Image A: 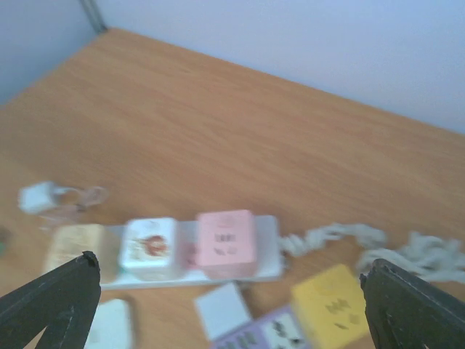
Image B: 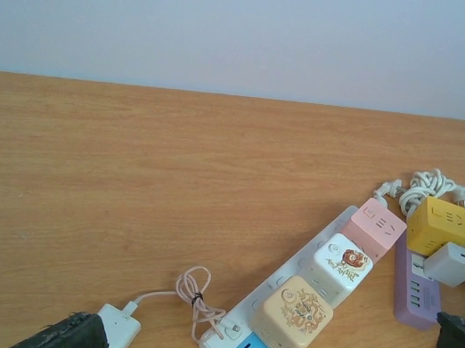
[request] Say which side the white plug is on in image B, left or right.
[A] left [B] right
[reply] B
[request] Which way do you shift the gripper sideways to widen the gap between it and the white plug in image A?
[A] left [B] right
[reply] B
